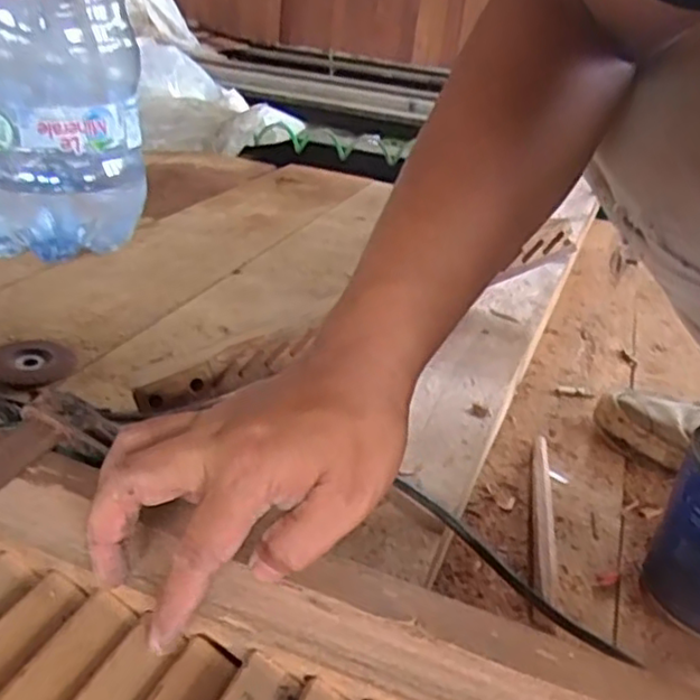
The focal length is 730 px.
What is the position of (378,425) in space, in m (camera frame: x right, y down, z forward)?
(0.012, 0.033, 0.315)

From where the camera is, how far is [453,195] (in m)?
0.34

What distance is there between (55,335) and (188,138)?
88.7cm

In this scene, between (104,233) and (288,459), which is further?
(104,233)

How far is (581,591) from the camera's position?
53.4 cm

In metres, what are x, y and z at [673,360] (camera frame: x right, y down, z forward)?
(0.400, 0.014, 0.906)

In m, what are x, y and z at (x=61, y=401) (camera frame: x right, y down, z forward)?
(-0.161, 0.029, 0.404)

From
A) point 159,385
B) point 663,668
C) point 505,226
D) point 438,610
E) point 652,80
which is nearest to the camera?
point 438,610

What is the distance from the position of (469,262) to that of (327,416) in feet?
0.36

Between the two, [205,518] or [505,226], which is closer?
[205,518]

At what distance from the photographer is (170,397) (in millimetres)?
639

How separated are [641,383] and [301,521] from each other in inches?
25.95

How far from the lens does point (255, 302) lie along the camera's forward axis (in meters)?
0.93

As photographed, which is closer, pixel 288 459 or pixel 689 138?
pixel 288 459

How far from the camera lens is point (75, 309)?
85.3 centimetres

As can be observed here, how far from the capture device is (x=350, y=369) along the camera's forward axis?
0.32 m

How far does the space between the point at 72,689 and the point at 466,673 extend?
160mm

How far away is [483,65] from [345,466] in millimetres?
216

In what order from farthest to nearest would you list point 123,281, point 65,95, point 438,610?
point 65,95 → point 123,281 → point 438,610

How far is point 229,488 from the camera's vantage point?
295mm

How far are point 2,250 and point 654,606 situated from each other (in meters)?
0.87

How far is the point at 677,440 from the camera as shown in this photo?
2.202 ft

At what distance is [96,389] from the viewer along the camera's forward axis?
0.71 m
